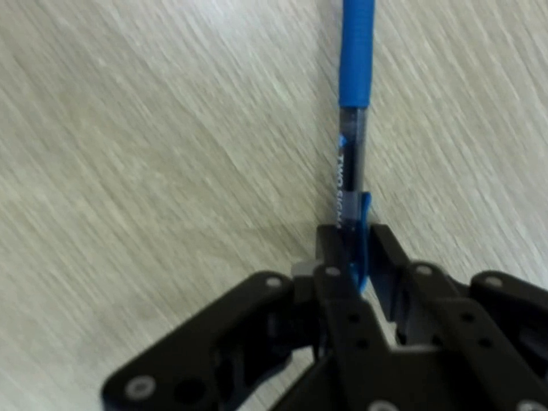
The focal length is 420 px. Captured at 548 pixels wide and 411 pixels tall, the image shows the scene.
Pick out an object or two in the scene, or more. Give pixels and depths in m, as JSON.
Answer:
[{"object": "pen", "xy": [355, 143], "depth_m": 0.150}]

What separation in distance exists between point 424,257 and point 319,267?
0.194 ft

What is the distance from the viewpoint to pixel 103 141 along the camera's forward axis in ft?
0.534

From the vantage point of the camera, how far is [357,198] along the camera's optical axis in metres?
0.154

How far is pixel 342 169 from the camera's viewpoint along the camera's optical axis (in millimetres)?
153

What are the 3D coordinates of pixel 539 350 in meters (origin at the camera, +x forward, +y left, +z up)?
(0.109, -0.069, -0.038)

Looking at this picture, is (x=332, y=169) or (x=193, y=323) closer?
(x=193, y=323)

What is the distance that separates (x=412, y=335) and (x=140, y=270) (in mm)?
112

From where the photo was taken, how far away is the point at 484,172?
0.158 m

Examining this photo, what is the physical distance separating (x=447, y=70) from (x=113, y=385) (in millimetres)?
142

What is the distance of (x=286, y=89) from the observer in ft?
0.505

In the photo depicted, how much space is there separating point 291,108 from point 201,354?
0.096 metres

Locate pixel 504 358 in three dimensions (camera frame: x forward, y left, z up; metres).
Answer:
(0.083, -0.046, -0.030)

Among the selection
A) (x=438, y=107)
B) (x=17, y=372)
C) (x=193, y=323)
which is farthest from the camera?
(x=17, y=372)

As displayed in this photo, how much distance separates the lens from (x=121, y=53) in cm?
15.4

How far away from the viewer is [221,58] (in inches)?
5.99

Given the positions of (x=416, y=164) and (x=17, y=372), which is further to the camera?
(x=17, y=372)

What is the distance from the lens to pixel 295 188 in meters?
0.164
